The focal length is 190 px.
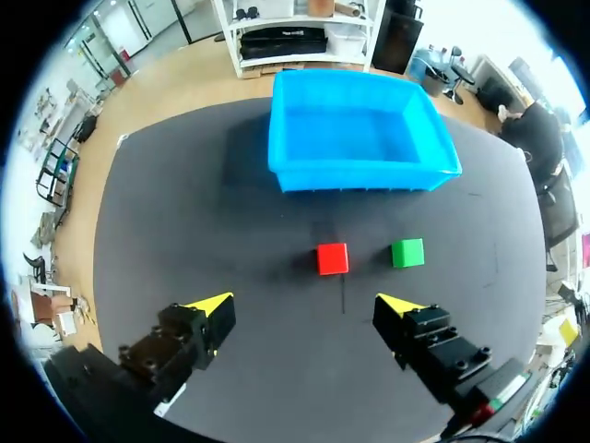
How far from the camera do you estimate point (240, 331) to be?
202 millimetres

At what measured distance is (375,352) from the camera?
0.193 m

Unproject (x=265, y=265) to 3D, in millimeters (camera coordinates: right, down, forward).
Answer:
(-44, 46, 221)

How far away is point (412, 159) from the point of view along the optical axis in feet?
0.813

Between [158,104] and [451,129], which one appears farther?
[158,104]

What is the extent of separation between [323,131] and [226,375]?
1.197 feet

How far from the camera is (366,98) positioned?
0.809ft

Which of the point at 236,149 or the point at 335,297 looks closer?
the point at 335,297

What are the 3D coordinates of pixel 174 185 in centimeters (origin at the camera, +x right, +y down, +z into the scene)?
(-20.1, -6.3, 24.9)

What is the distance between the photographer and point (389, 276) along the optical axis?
21.4 cm

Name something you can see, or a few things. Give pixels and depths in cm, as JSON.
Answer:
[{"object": "empty box", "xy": [355, 176], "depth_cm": 20.1}]

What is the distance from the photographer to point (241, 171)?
0.250 metres

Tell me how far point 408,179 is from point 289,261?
17.4cm

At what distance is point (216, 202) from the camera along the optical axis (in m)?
0.240

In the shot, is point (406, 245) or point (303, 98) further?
point (303, 98)

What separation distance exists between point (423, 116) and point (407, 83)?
0.059 meters

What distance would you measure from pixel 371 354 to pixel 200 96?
1874mm

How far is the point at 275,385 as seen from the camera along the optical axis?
184 mm
